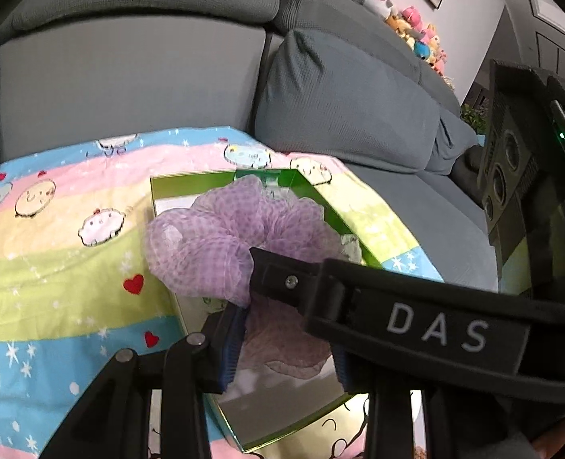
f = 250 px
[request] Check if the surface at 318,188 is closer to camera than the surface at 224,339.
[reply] no
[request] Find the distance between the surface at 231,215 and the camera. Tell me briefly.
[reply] Roughly 4.8 inches from the viewpoint.
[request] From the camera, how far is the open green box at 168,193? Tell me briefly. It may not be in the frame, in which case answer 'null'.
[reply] Maybe 10.4 inches.
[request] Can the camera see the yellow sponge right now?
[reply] no
